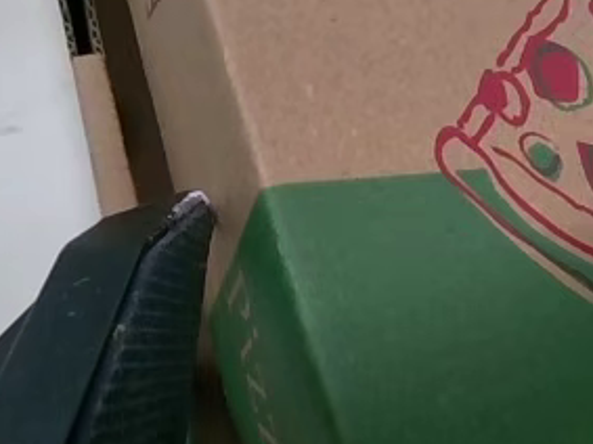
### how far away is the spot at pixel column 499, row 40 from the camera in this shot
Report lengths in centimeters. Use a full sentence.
The spot at pixel column 499, row 40 has a depth from the camera of 11.4 centimeters.

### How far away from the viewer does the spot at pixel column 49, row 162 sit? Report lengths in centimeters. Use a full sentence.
The estimated depth of the spot at pixel column 49, row 162 from the camera is 19.2 centimeters.

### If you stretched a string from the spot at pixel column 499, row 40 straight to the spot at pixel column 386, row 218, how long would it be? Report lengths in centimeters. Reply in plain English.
Straight-line distance, the spot at pixel column 499, row 40 to the spot at pixel column 386, row 218: 3.8 centimeters.

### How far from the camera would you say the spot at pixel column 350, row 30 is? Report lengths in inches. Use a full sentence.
In camera coordinates, the spot at pixel column 350, row 30 has a depth of 4.1 inches.

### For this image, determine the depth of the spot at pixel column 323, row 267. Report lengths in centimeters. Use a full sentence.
Relative to the camera, the spot at pixel column 323, row 267 sits at a depth of 8.7 centimeters.

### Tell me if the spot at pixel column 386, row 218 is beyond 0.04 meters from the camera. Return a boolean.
true

